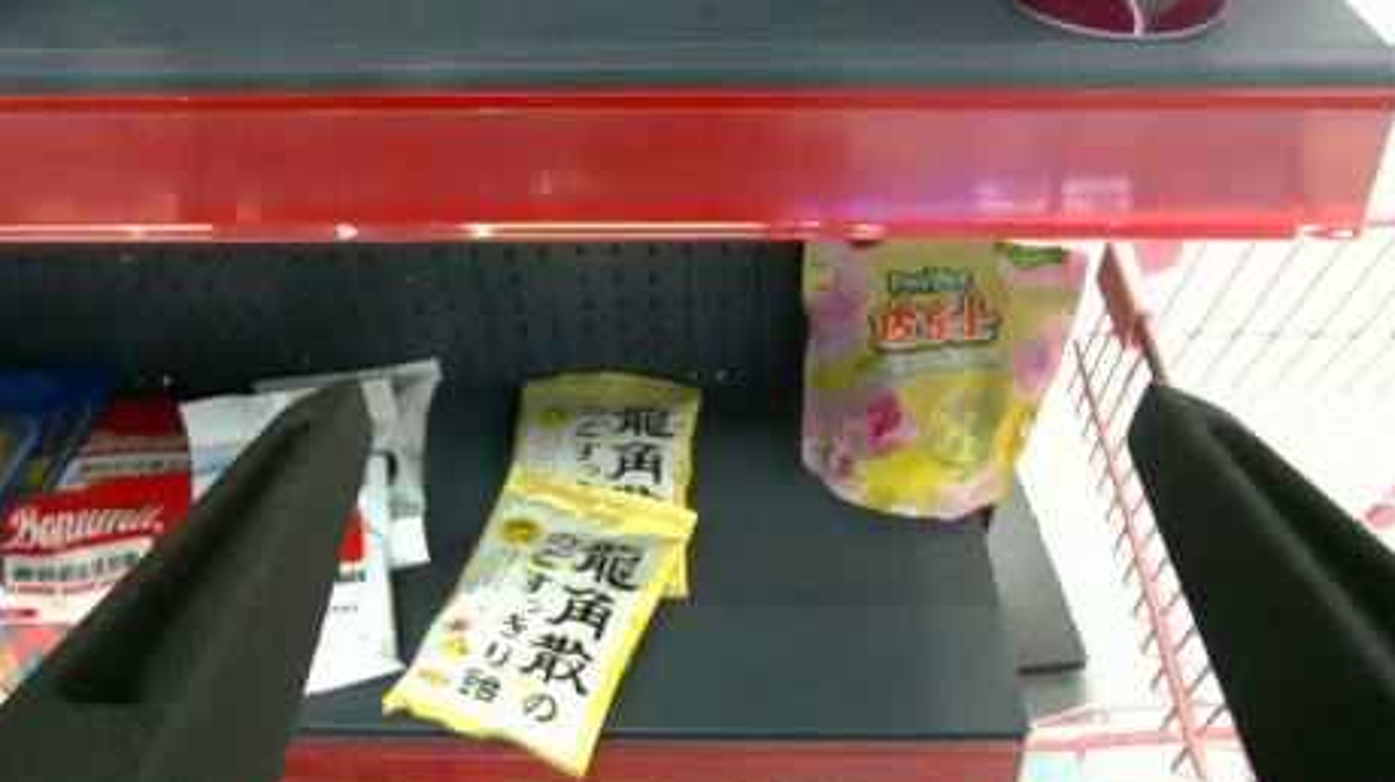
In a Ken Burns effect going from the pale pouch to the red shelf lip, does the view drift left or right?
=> right
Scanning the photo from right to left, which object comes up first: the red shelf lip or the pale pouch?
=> the red shelf lip
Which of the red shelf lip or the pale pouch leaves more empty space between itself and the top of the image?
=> the pale pouch
